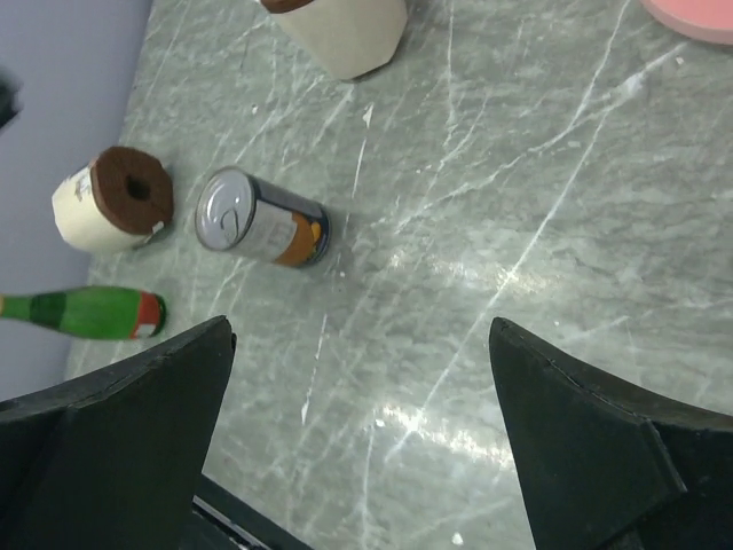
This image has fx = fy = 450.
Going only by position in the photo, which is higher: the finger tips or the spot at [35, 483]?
the finger tips
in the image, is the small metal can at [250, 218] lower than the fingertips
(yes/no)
no
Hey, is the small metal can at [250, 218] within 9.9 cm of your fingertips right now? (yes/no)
no
